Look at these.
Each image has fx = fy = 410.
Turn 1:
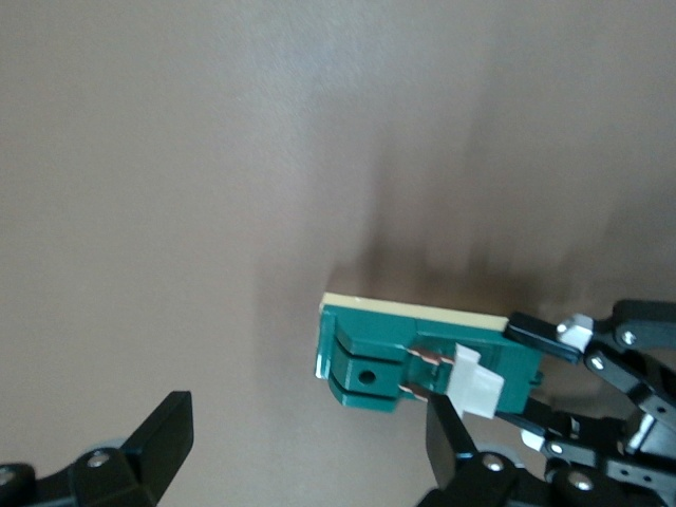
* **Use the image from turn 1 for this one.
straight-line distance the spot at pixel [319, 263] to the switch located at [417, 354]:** 75 mm.
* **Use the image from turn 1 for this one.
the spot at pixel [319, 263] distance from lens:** 239 mm.
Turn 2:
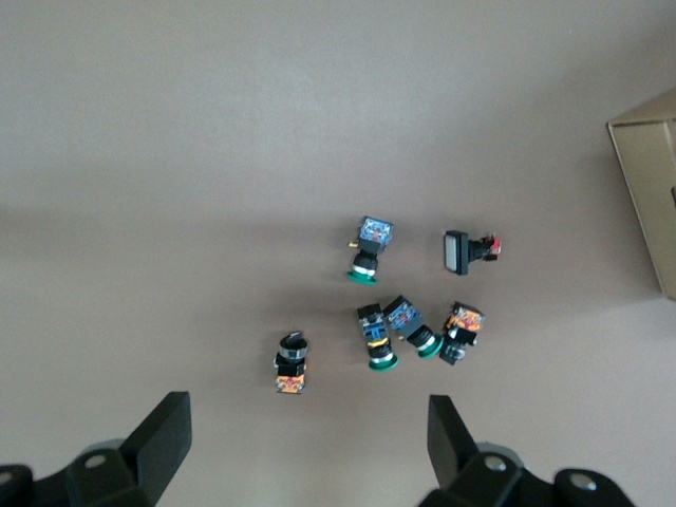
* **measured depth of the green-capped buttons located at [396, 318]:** 500 mm.
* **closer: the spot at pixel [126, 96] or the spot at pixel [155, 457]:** The spot at pixel [155, 457].
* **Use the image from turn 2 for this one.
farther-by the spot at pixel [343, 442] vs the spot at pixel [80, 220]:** 80 mm.
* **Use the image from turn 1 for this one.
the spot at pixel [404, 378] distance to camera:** 212 mm.
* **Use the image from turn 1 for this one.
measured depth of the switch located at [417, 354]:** 208 mm.
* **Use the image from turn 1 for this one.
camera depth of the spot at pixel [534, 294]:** 232 mm.
